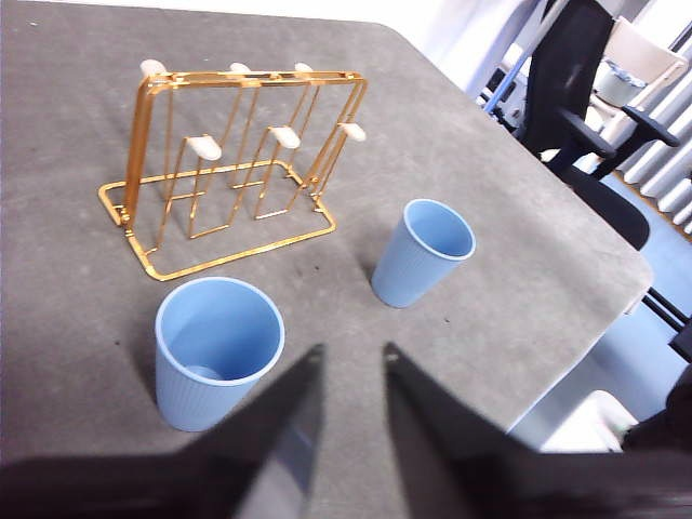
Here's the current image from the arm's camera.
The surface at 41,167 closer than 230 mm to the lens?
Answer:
No.
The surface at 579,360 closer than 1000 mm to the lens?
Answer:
Yes.
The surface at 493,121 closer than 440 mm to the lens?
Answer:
No.
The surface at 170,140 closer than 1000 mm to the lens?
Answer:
Yes.
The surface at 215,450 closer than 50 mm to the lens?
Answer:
No.
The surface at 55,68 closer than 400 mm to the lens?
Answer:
No.
